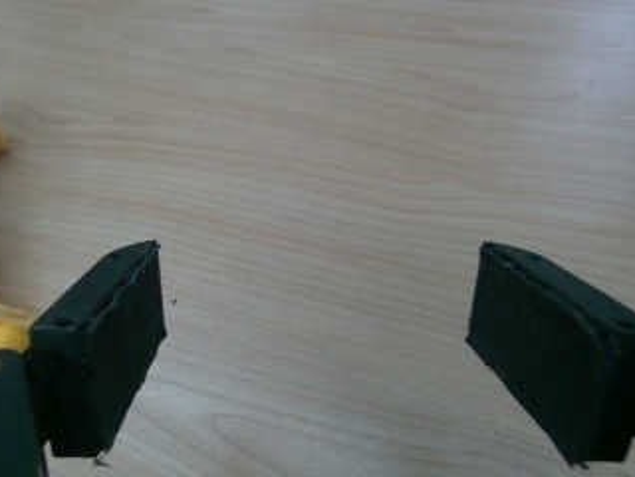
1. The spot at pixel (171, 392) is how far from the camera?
140 mm.
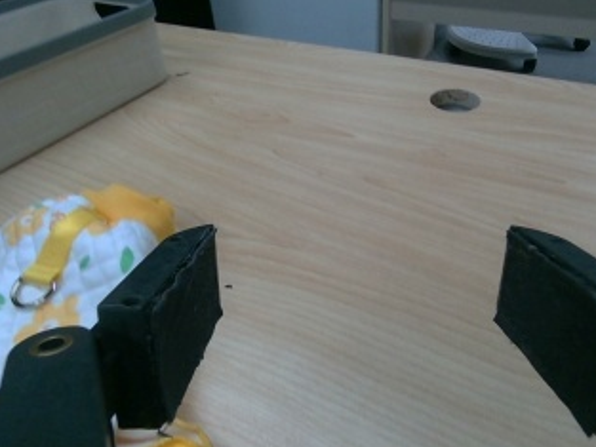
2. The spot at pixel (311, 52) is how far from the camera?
536 mm.
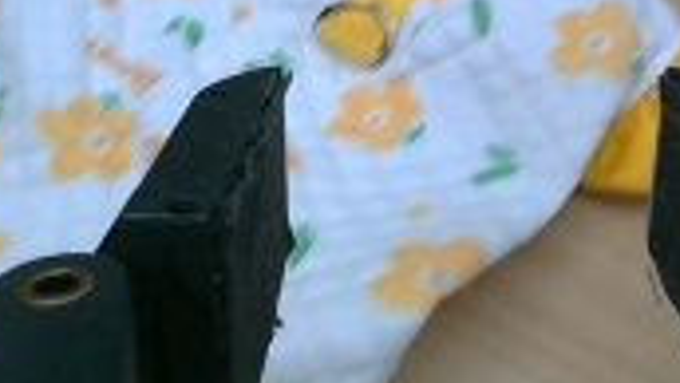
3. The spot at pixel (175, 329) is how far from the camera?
75 mm.
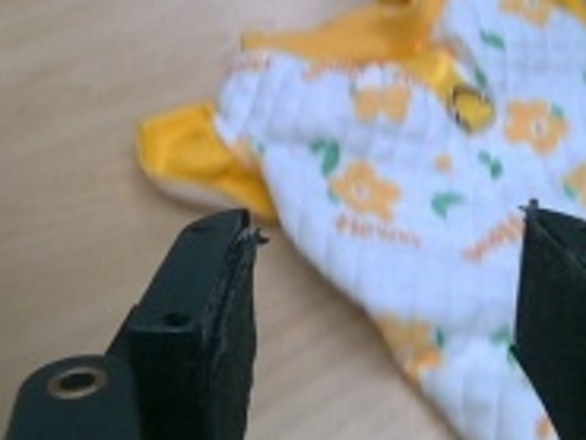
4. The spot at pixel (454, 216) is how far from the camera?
254 mm.
